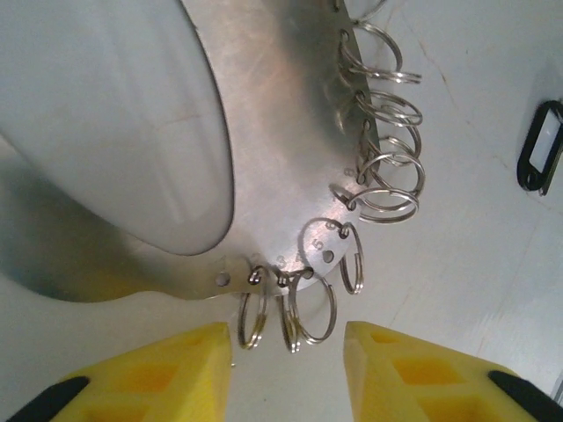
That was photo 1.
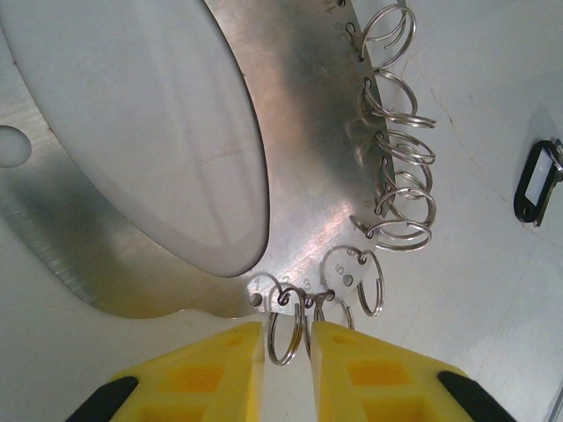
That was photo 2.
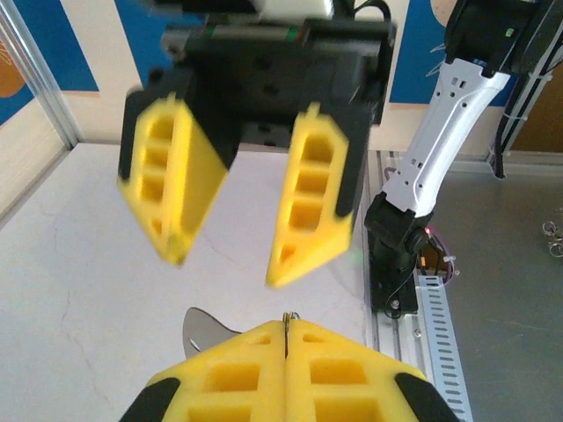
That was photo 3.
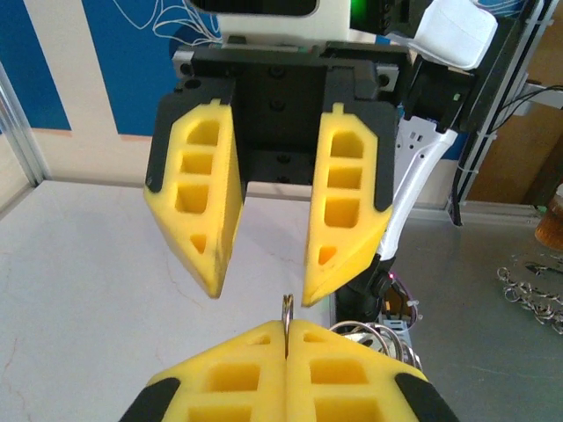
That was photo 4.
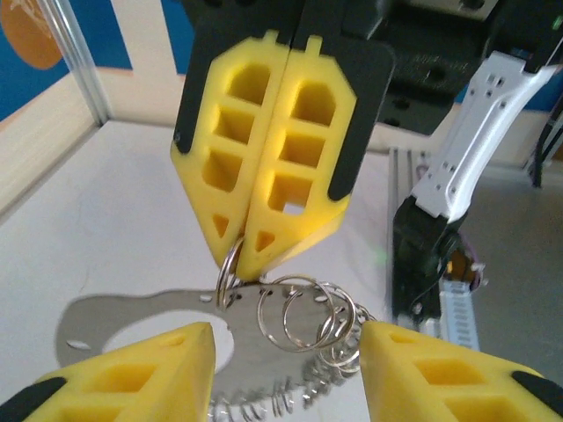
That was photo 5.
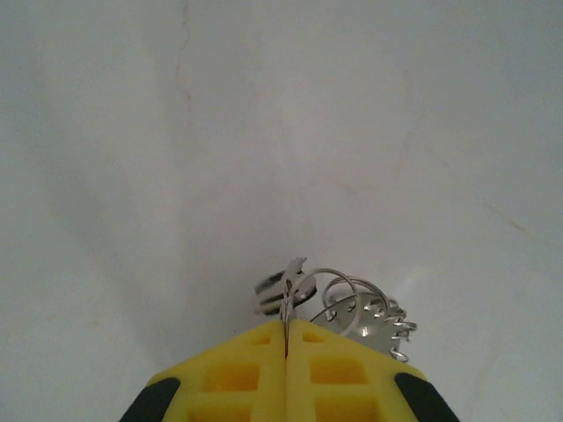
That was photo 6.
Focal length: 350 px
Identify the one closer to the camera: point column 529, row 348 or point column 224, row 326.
point column 224, row 326
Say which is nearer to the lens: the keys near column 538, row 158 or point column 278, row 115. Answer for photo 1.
point column 278, row 115
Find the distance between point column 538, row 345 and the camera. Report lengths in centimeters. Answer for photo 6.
~25.1 centimeters
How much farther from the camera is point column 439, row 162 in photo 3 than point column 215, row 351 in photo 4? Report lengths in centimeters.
35.6 centimeters
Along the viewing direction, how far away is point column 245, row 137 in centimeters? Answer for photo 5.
~10.1 centimeters
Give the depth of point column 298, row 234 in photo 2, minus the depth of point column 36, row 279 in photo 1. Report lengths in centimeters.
3.7 centimeters
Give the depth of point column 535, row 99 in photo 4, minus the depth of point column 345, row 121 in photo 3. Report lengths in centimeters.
50.1 centimeters
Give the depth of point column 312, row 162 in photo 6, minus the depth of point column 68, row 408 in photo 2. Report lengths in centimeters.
14.7 centimeters
